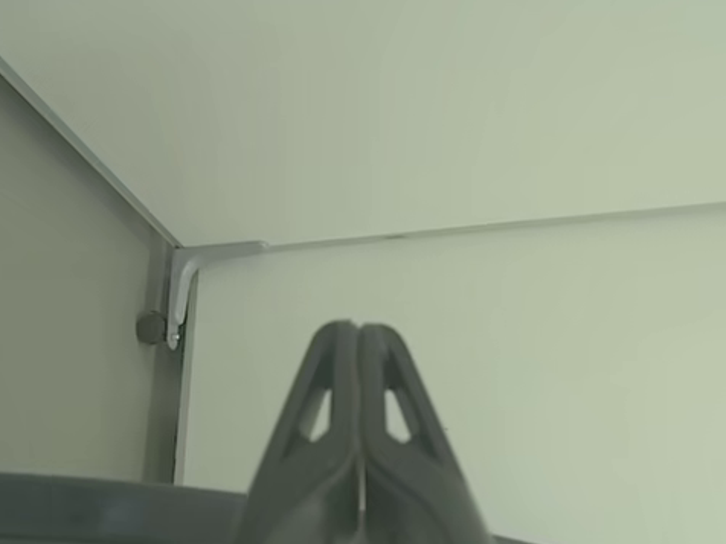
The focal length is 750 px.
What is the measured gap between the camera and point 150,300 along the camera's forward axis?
1.095 m

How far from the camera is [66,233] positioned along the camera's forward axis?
3.040ft

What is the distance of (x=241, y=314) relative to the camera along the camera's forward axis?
42.66 inches

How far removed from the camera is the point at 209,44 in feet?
2.416

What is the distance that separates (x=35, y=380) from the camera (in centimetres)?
83.6

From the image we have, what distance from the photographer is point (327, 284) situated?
42.57 inches

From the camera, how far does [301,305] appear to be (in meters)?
1.074
